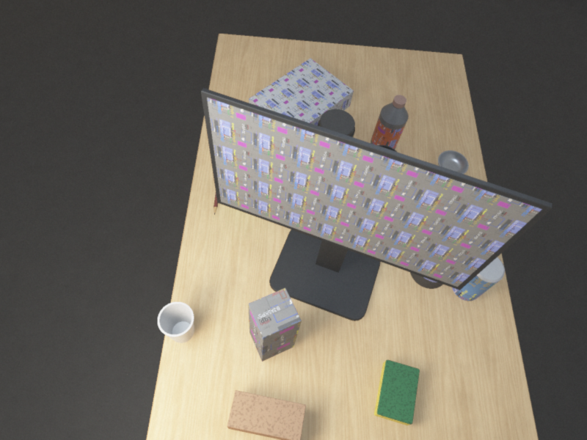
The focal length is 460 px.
Input: From the camera's point of view, is the box at (266, 416) more than 170 cm away?
Output: no
Input: Give the depth of the sponge at (397, 392) relative to the camera. Roughly is fine.
Output: 88 cm
Input: the bowl at (453, 161) or the cup at (177, 322) nearer to camera
Output: the cup
